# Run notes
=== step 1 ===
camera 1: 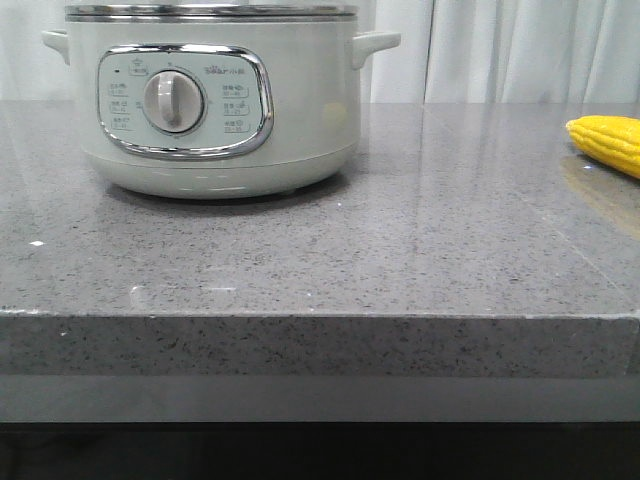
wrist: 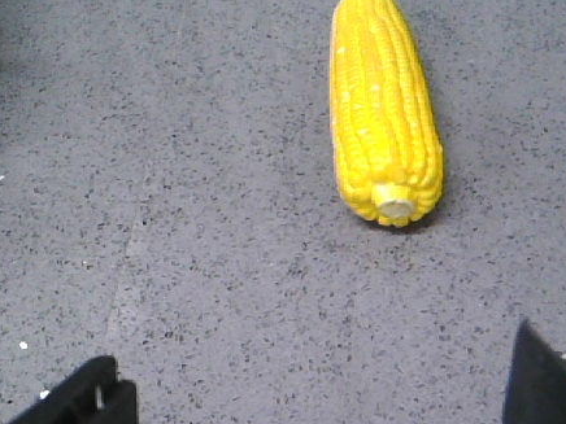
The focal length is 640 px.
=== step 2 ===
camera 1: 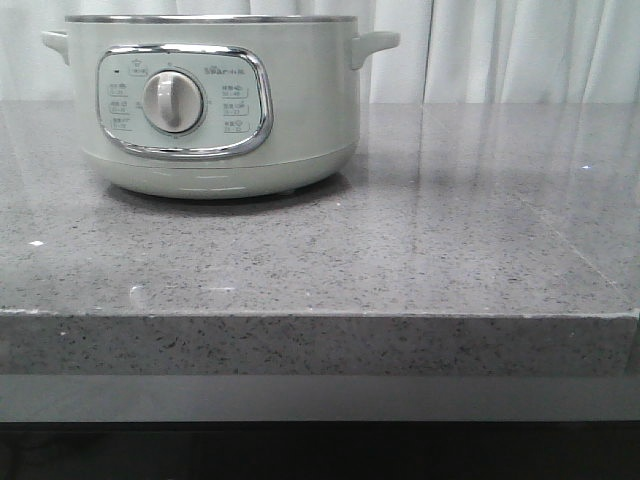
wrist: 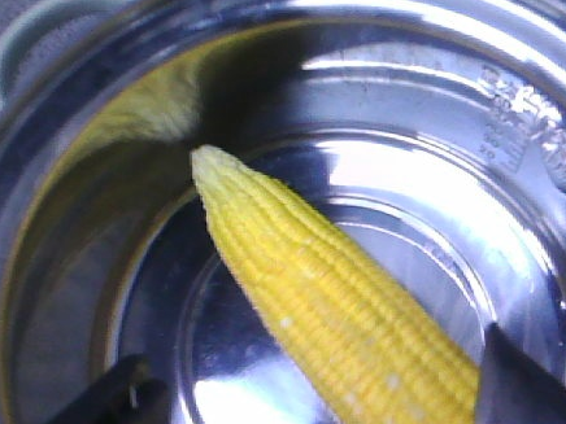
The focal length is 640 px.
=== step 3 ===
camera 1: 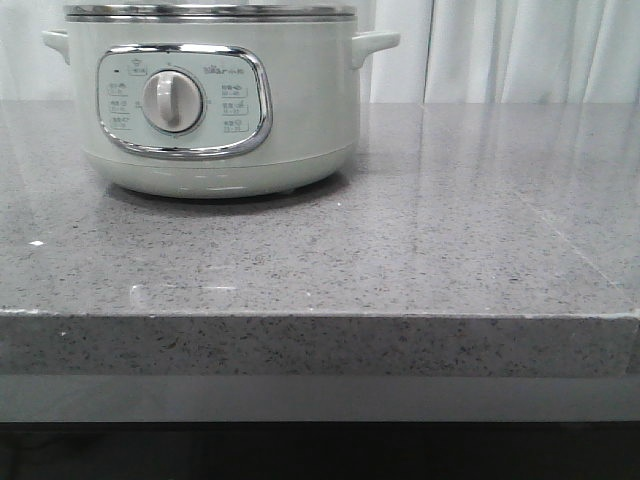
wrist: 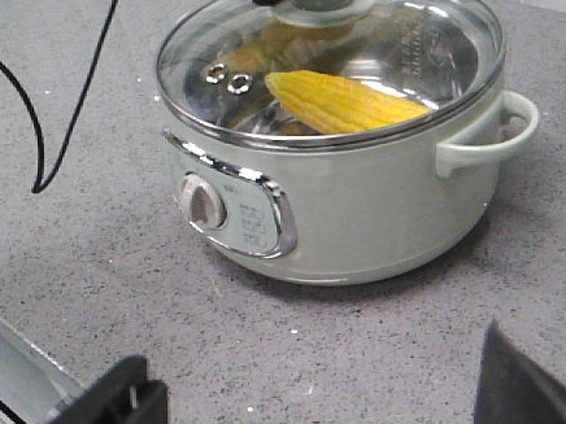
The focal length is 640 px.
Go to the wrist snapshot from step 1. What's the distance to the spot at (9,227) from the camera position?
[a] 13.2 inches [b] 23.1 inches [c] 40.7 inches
a
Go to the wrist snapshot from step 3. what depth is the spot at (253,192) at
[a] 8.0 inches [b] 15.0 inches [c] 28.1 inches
b
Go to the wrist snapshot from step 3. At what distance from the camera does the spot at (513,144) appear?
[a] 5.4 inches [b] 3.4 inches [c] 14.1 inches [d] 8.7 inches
c
